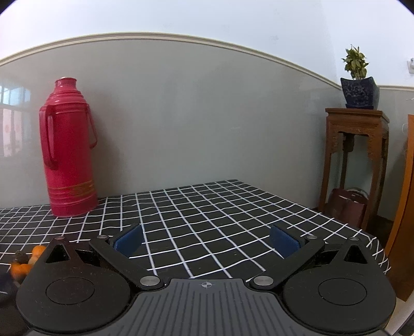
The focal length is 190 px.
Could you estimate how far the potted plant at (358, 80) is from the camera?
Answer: Around 61 cm
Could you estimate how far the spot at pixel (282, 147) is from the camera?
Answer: Around 83 cm
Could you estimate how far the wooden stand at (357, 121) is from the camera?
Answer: Around 65 cm
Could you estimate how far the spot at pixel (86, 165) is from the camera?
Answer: Around 43 cm
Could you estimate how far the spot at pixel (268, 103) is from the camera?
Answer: Around 75 cm
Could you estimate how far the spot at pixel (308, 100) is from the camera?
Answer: Around 86 cm
